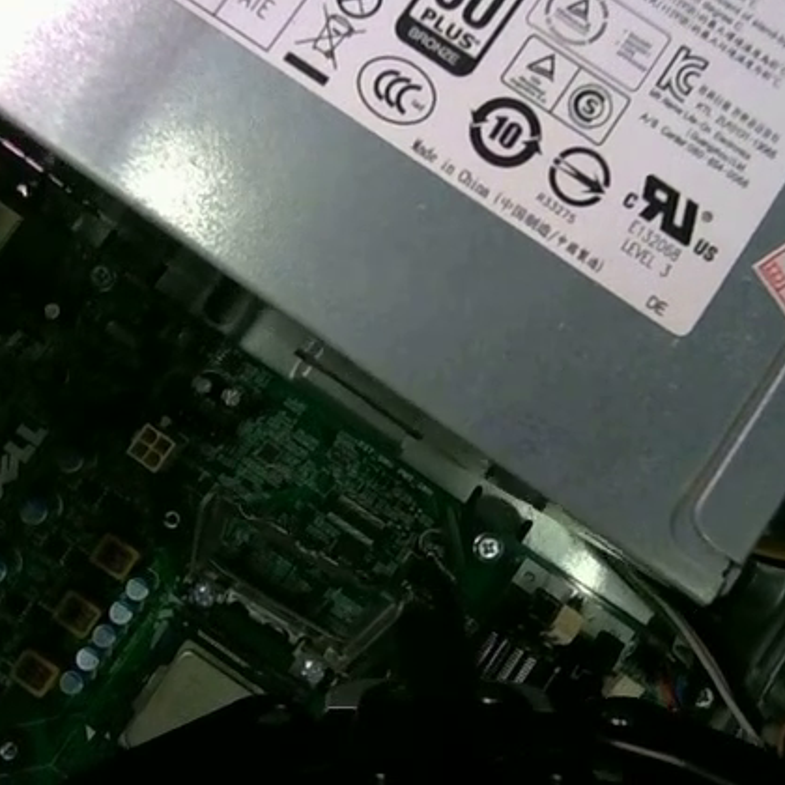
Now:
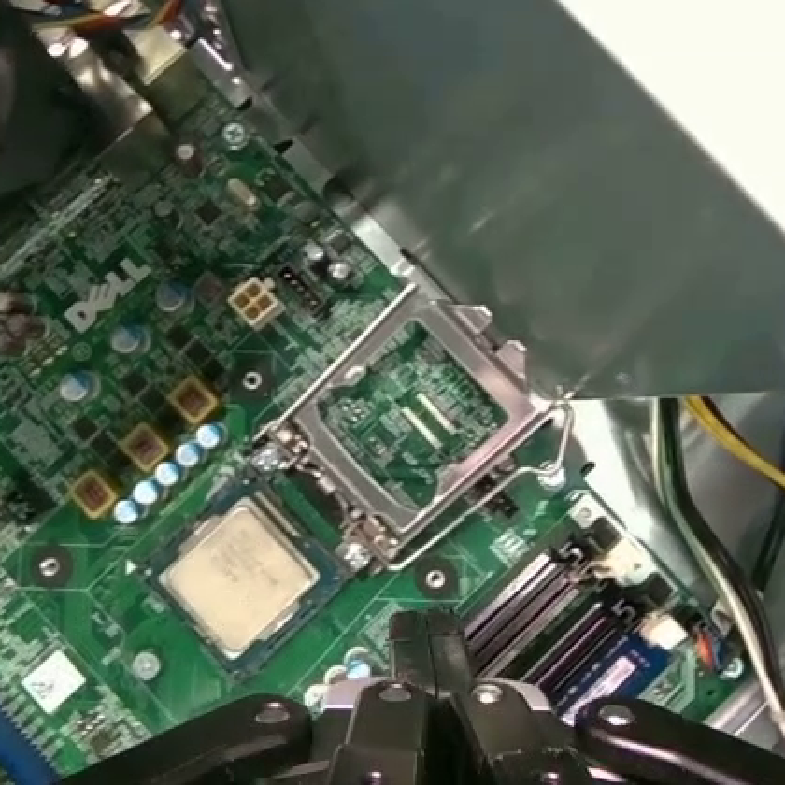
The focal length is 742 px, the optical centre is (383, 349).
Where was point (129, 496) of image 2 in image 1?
[72, 665]
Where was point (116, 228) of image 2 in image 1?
[5, 397]
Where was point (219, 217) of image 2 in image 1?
[104, 363]
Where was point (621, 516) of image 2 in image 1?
[565, 570]
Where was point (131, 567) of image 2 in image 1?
[91, 732]
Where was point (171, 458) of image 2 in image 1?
[105, 620]
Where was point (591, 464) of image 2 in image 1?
[527, 523]
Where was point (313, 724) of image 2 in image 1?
on the gripper
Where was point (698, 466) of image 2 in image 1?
hidden
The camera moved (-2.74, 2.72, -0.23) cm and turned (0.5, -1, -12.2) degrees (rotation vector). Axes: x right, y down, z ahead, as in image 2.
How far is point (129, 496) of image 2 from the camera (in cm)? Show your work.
In image 1: (72, 665)
Lens distortion: small
Without the rotation = (72, 665) rotated by (-0.5, 1, 12.2) degrees = (26, 599)
Shift in x = 26 − 129 = -103 px
Pixels from centre = 26 − 383 = -357 px
Depth = (focal length × move right − pixels from centre × move ahead) ÷ shift = (742 × (-2.74) − (-357) × (-0.23)) ÷ (-103) = (-2033.08 − 82.11) ÷ (-103) = -2115.19 ÷ (-103) = 20.5 cm
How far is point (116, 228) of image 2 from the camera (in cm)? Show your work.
In image 1: (5, 397)
Lens distortion: small
Without the rotation = (5, 397) rotated by (-0.5, 1, 12.2) degrees = (19, 324)
Shift in x = 19 − 116 = -97 px
Pixels from centre = 19 − 383 = -364 px
Depth = (focal length × move right − pixels from centre × move ahead) ÷ shift = (742 × (-2.74) − (-364) × (-0.23)) ÷ (-97) = (-2033.08 − 83.72) ÷ (-97) = -2116.8 ÷ (-97) = 21.8 cm
